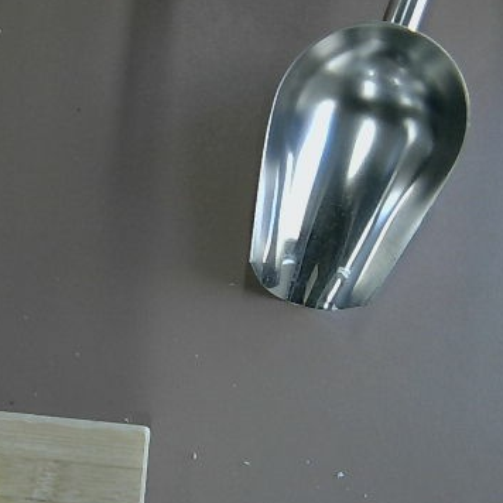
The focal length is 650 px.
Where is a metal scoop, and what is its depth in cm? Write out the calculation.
Pixel: (355, 167)
Opposite edges: (272, 101), (461, 149)
Size in pixels = √((461 - 272)² + (149 - 101)²) = 195 px
True size ≈ 9.6 cm
Distance = focal length × true size / size in pixels = 650 × 9.6 / 195 = 32.0 cm
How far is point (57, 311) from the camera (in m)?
0.37
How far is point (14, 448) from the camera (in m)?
0.35
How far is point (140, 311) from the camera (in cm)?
36.7
